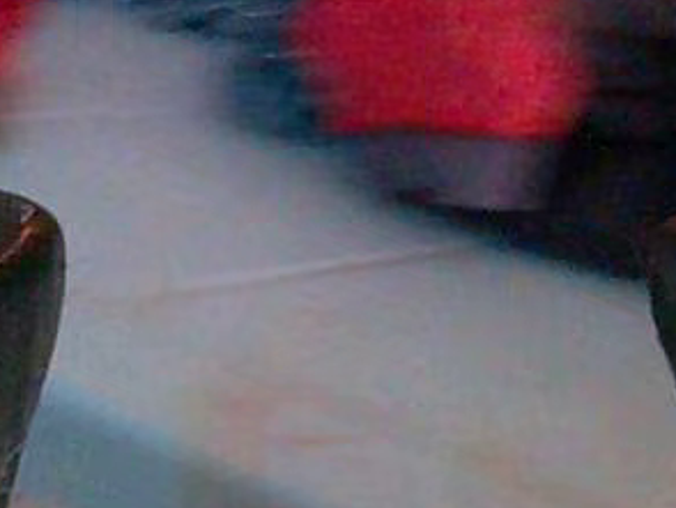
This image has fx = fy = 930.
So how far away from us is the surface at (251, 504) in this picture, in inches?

7.4 in

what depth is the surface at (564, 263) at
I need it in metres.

0.274 m

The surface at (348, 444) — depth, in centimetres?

19.7 cm

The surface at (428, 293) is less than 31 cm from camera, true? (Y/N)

Y

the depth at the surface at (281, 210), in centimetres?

27.1 cm

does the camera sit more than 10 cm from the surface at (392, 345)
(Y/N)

Y

